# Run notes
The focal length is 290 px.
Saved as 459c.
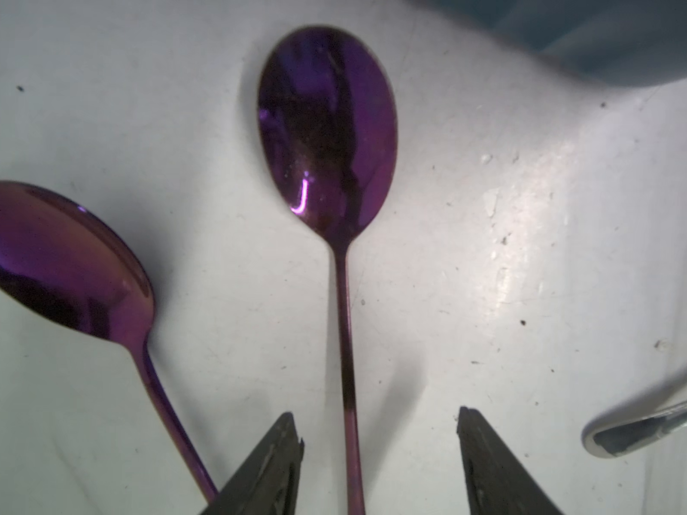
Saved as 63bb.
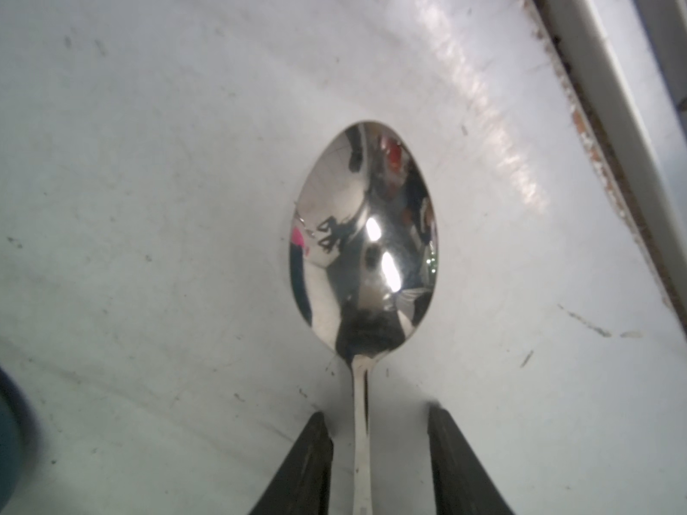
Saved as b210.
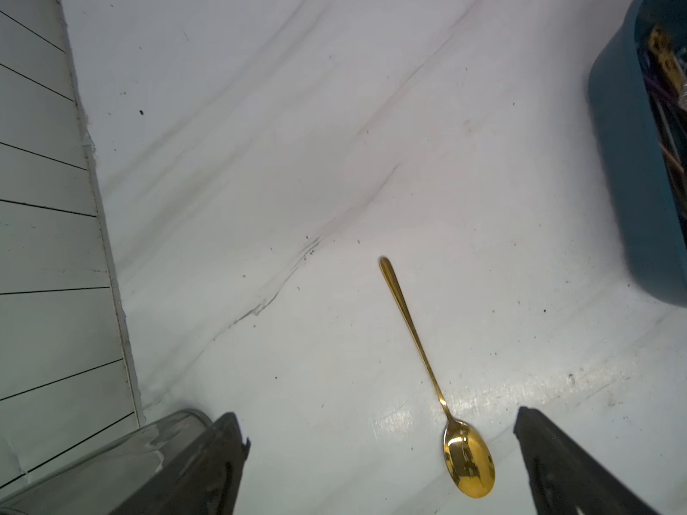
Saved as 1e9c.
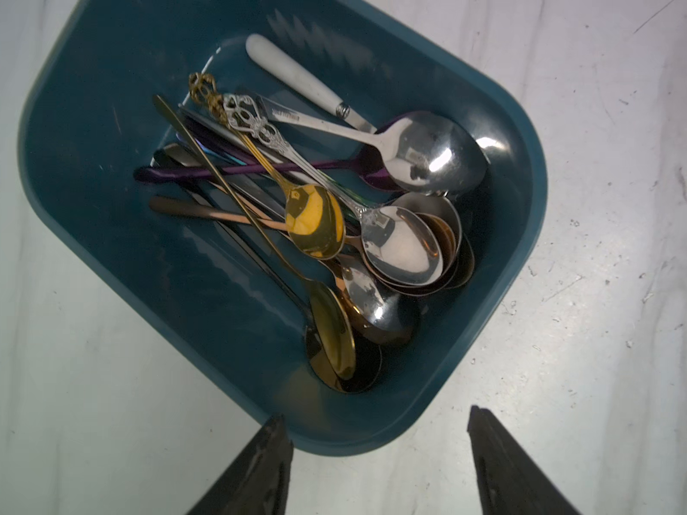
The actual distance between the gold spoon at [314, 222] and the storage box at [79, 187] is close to 133mm.
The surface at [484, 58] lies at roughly 164mm from the camera.
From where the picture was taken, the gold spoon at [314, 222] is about 147mm away.
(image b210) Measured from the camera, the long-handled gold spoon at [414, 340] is 264mm away.
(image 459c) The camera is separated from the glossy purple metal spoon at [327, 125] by 88mm.
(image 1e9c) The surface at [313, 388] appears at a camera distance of 161mm.
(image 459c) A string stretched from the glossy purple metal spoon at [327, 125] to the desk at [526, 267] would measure 83mm.
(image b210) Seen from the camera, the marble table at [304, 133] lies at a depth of 287mm.
